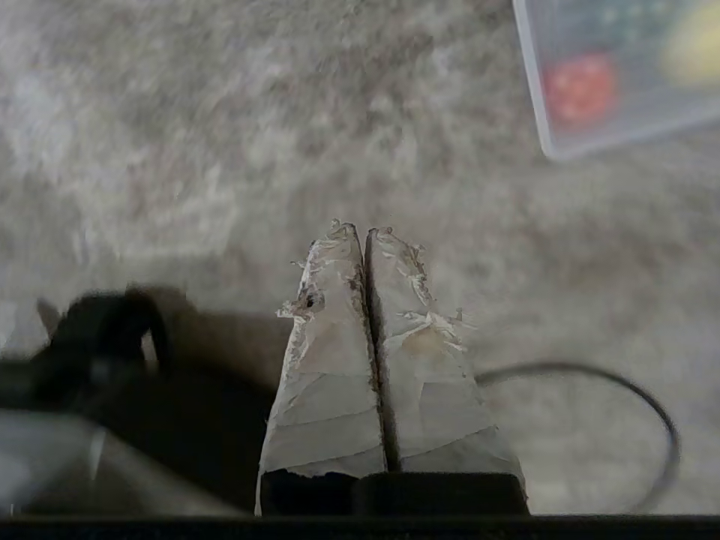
Work out how far the spot at (175, 316) is from the camera's viewpoint. The distance between the lens and the spot at (175, 316) is 0.586 metres.
The spot at (583, 58) — depth? The camera sees the spot at (583, 58) at a depth of 0.379 metres.
dist the spot at (53, 176) to the spot at (293, 191)? Straight-line distance, the spot at (53, 176) to the spot at (293, 191): 0.290 metres.
How far away from the viewer does the spot at (573, 187) sit? In camera coordinates, the spot at (573, 187) has a depth of 0.464 metres.
What depth would a depth sensor at the camera report for the spot at (570, 353)? The spot at (570, 353) is at a depth of 0.529 metres.
What's the distance to the spot at (53, 176) from the camera position? The camera sees the spot at (53, 176) at a depth of 0.533 metres.
Distance of the spot at (293, 191) from the lens? The spot at (293, 191) sits 0.501 metres from the camera.
What distance separates the spot at (422, 241) from the camera? Seen from the camera, the spot at (422, 241) lies at a depth of 0.502 metres.
